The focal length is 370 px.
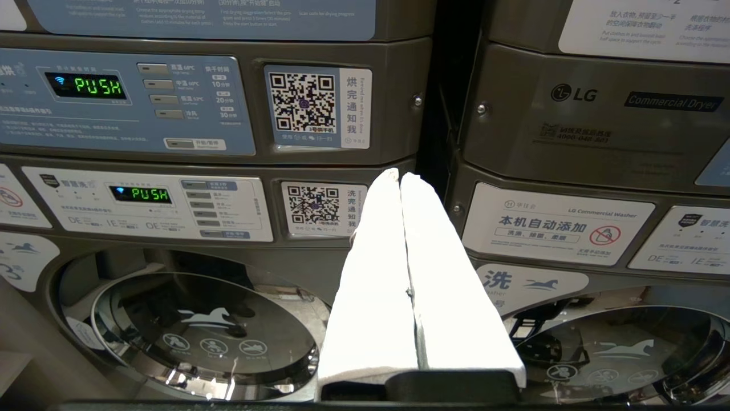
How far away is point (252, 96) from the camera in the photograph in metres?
0.35

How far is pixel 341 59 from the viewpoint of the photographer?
33.1 centimetres

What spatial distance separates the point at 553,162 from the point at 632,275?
0.22m

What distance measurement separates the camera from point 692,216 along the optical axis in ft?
1.33

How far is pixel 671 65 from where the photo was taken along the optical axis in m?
0.31

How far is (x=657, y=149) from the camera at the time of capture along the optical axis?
357 mm

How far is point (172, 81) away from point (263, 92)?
0.271ft

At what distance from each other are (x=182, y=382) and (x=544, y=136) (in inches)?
32.37

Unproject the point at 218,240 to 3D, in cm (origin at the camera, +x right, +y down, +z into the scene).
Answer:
(-19.2, 4.1, 48.7)

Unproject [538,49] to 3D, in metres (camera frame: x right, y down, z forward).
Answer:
(0.147, -0.135, 0.314)

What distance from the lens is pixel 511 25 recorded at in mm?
315

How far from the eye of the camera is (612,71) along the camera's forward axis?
1.033 ft

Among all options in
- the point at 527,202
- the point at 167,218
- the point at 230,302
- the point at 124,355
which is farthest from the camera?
the point at 124,355

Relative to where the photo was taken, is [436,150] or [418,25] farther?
[436,150]

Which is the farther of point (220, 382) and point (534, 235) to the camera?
point (220, 382)

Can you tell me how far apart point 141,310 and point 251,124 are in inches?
19.89

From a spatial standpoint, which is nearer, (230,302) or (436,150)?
(436,150)

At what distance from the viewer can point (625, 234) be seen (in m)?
0.43

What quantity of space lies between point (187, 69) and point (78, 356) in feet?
2.55

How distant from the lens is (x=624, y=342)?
62.3 cm

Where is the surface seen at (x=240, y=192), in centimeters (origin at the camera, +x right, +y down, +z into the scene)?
(-14.3, -2.0, 43.1)

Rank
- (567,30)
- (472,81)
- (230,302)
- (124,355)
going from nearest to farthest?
(567,30) < (472,81) < (230,302) < (124,355)

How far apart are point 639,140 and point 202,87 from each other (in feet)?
1.36
